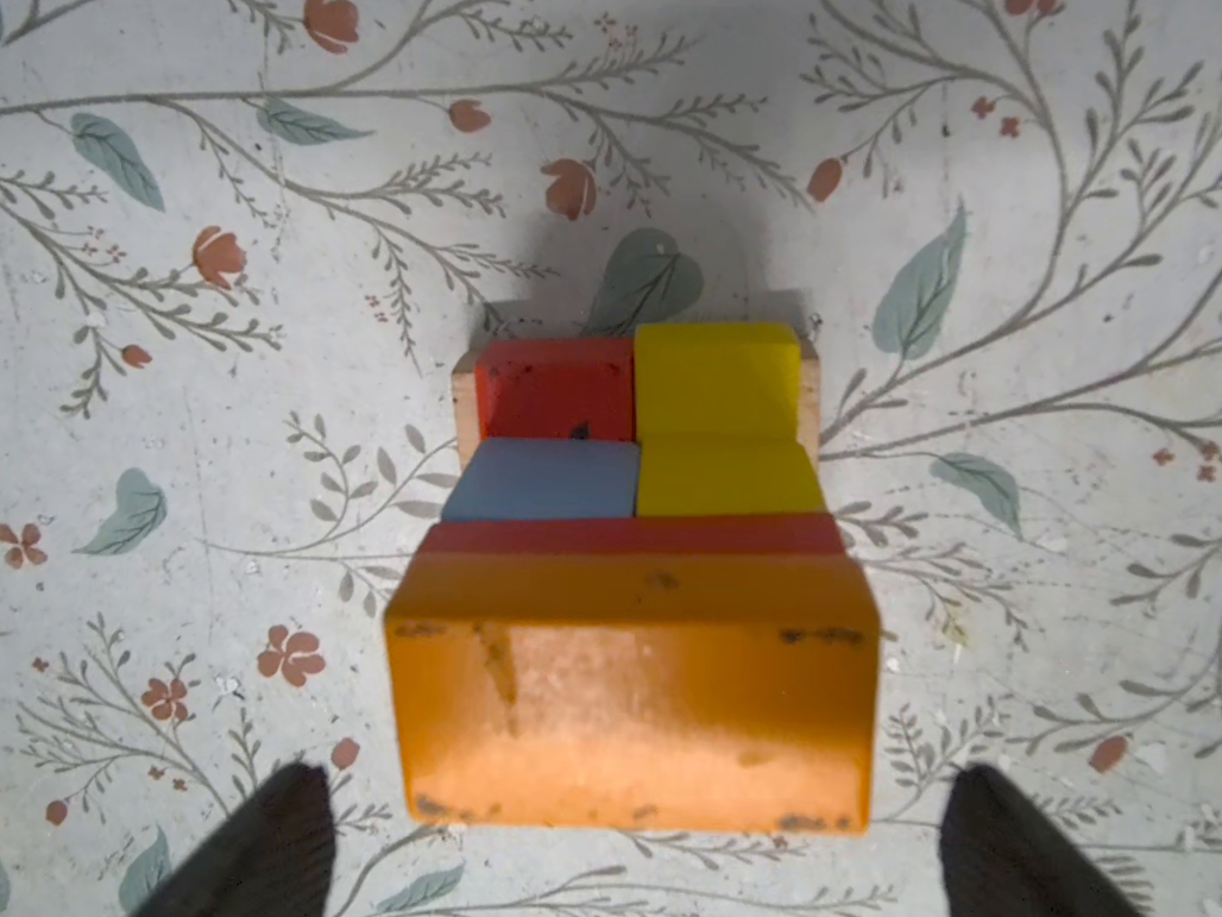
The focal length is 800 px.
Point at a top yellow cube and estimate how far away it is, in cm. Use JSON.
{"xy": [718, 377], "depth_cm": 14.5}
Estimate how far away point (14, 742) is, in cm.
20.9
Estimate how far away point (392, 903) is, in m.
0.219
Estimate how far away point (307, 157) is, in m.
0.166
